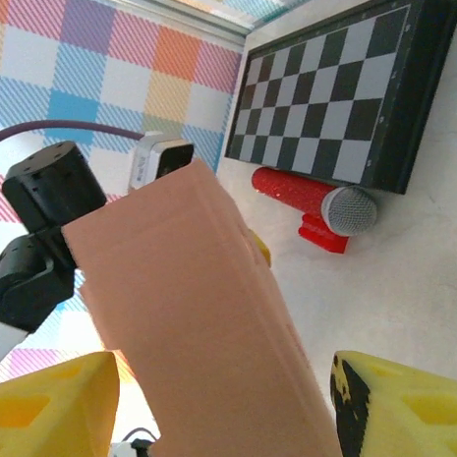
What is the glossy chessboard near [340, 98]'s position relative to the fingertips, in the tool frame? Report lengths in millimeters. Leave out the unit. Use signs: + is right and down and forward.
(125, -15, 353)

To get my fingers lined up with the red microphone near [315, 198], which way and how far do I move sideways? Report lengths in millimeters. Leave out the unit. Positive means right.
103

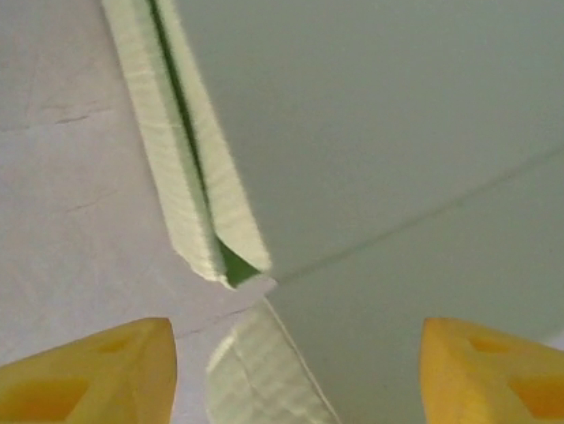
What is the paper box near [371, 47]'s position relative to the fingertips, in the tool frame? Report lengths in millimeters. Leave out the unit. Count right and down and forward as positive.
(20, -33, 74)

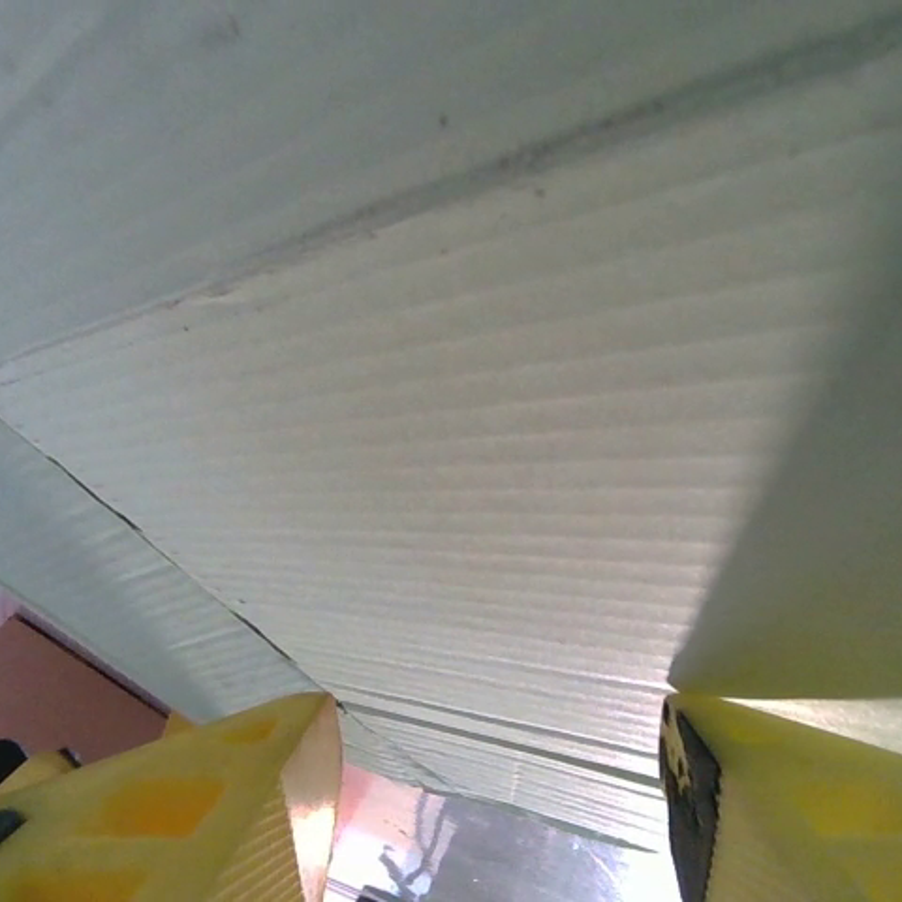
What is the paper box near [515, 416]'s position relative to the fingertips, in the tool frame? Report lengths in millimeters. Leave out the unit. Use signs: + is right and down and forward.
(1, -45, -4)

